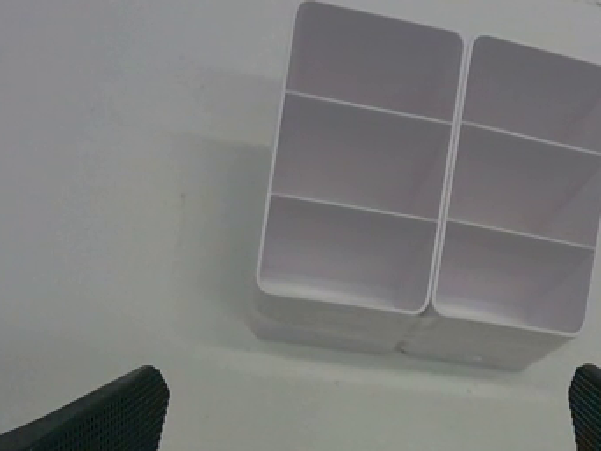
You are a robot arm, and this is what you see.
pixel 248,4 distance from viewpoint: 22.2 inches
pixel 211,223 distance from viewpoint: 18.1 inches
pixel 364,351 distance from viewpoint: 16.7 inches
pixel 468,346 distance from viewpoint: 15.8 inches
pixel 420,332 distance from viewpoint: 15.3 inches
pixel 32,299 distance from viewpoint: 16.6 inches
pixel 21,64 camera distance: 19.9 inches
Euclidean pixel 248,4–pixel 468,346: 12.7 inches
